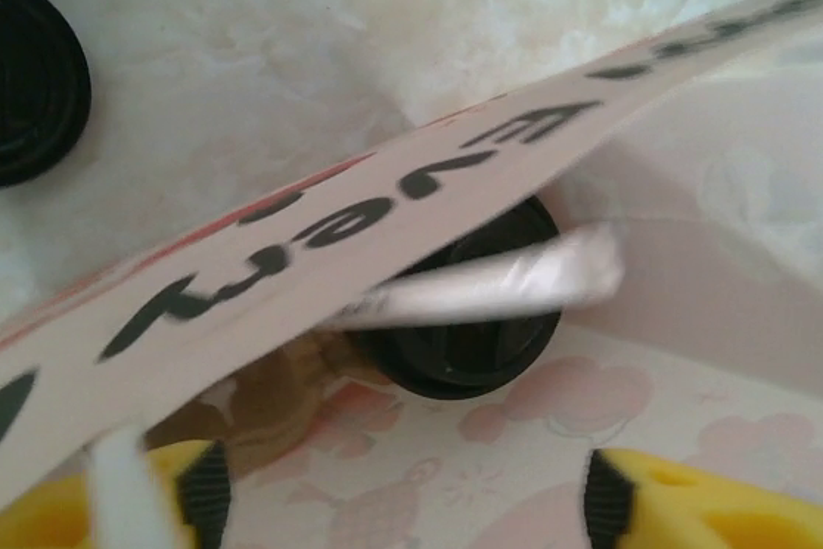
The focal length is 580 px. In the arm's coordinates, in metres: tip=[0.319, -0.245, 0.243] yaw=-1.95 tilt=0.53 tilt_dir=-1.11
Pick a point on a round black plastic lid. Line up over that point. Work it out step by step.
Round black plastic lid: at (15, 68)
Spot straight below the gripper: (249, 300)
Offset right in the picture ≈ -0.098 m
Offset up in the picture ≈ 0.105 m
Picture right, in the arm's axes = (cos(yaw), sin(yaw)) = (cos(-1.95), sin(-1.95)) = (-0.370, -0.929)
Picture up, in the arm's axes = (-sin(yaw), cos(yaw)) = (0.929, -0.370)
Move = offset right × picture right + offset up × picture up = -0.098 × (-0.370, -0.929) + 0.105 × (0.929, -0.370) = (0.134, 0.052) m
New position = tip + move = (0.319, -0.245) + (0.134, 0.052) = (0.453, -0.193) m
Length of the move = √(0.134² + 0.052²) = 0.144 m
Lined up before the move (within 0.02 m)? 0.144 ≥ 0.02, so no
